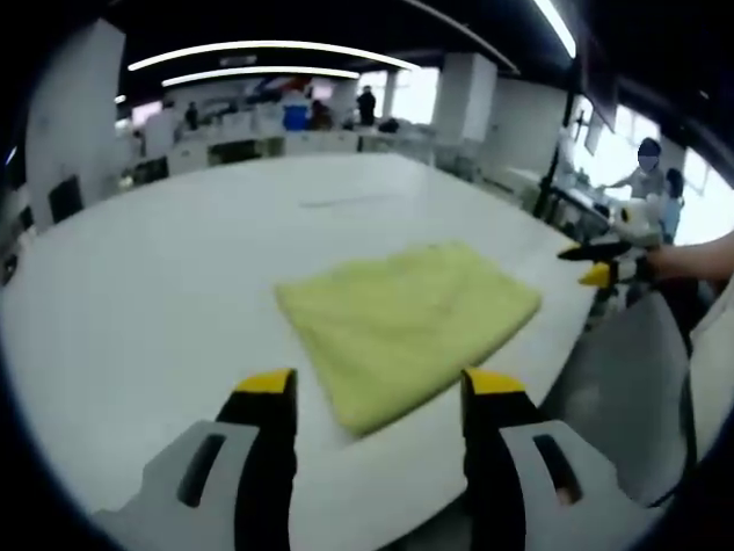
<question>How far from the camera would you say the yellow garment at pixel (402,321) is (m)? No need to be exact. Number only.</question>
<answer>0.3</answer>
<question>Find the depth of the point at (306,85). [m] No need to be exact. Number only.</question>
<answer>5.6</answer>
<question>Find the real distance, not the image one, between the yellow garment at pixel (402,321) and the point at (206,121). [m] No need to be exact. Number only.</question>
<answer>6.8</answer>
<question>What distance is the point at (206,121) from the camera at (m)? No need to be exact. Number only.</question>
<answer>4.2</answer>
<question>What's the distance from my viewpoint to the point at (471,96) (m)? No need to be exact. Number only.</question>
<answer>3.1</answer>
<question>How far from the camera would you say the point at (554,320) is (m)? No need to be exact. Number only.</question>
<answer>0.3</answer>
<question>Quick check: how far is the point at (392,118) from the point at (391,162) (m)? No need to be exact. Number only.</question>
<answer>2.4</answer>
